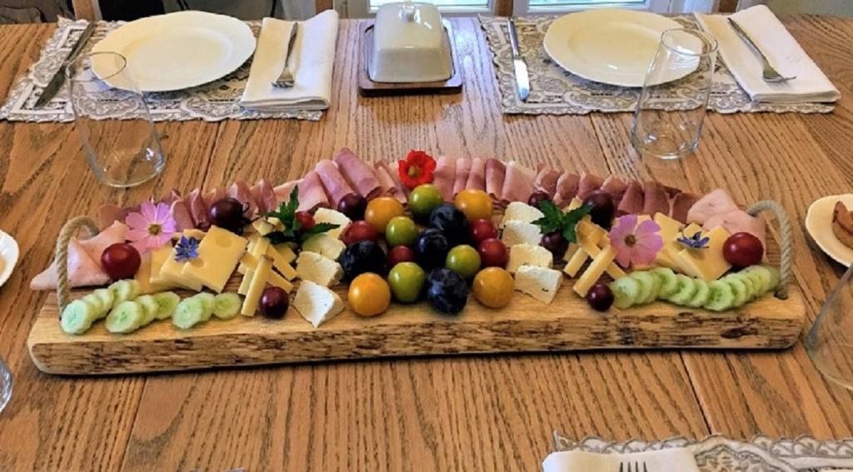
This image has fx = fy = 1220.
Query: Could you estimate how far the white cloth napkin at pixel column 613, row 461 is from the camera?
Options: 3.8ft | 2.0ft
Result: 3.8ft
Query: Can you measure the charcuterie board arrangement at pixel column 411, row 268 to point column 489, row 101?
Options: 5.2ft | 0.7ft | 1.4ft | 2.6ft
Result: 1.4ft
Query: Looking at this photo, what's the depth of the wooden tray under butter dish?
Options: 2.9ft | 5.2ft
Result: 5.2ft
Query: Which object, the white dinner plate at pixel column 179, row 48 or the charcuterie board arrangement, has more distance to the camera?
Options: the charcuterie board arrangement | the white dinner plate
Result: the white dinner plate
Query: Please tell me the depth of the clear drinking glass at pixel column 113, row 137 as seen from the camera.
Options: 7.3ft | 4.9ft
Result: 4.9ft
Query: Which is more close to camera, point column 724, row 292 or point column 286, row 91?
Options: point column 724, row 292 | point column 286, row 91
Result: point column 724, row 292
